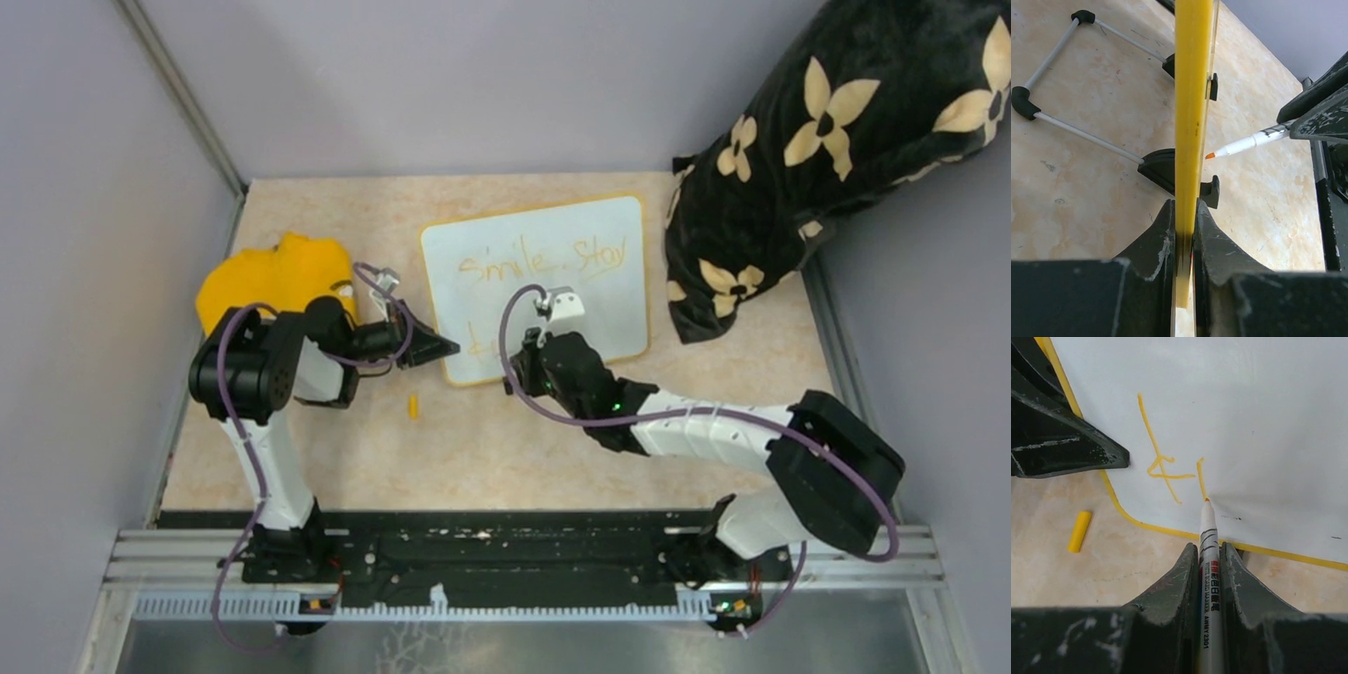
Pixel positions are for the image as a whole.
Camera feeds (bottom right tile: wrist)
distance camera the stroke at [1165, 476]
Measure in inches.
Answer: About 8.4 in from the camera.
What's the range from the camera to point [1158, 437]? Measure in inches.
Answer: Around 7.6 in.
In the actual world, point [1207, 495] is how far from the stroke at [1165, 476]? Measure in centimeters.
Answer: Roughly 3.2 cm.
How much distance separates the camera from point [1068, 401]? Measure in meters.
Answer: Maybe 0.211 m.
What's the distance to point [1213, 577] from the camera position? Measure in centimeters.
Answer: Maybe 10.8 cm.
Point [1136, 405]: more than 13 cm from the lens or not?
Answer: Yes
